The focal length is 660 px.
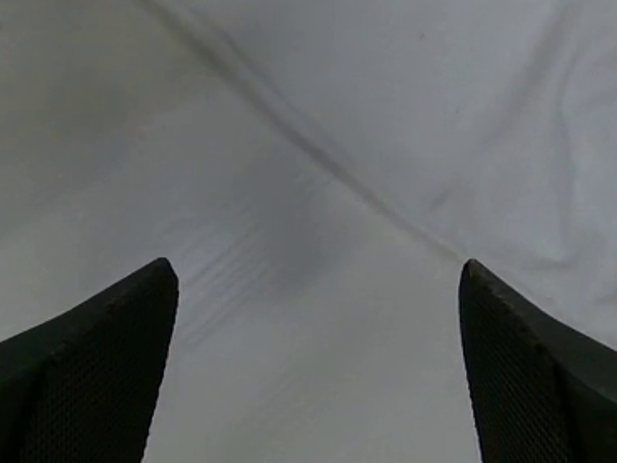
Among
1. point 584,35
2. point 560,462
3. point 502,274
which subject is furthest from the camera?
point 502,274

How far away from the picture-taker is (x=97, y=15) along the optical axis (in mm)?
179

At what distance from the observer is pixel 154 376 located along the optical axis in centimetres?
13.3

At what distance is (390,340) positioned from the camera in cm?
26.1

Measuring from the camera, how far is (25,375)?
0.085 m

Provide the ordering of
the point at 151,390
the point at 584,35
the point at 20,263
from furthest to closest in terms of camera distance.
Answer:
1. the point at 584,35
2. the point at 20,263
3. the point at 151,390

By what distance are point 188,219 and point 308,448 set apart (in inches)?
4.27

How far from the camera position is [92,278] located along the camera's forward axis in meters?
0.202

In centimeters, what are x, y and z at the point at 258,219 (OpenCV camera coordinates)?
(-1.6, -0.4, 21.9)

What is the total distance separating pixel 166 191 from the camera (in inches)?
8.01

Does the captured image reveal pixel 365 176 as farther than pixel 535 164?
No

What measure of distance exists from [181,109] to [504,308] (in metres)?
0.122

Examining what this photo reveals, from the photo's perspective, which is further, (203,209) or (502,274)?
(502,274)

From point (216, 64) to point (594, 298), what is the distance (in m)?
0.213

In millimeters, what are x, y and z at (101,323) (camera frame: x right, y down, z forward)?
(-33, 14, 106)

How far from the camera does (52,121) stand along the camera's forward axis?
183 mm

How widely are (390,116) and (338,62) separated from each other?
0.028m

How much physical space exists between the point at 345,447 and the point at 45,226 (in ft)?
0.484

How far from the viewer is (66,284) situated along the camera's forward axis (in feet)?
0.655

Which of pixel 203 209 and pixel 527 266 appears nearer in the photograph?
pixel 203 209

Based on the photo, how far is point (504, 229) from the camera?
26.5 centimetres

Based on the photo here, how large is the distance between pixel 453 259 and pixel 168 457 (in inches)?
5.06

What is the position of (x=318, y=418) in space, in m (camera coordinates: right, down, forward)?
(0.004, 0.072, 0.258)
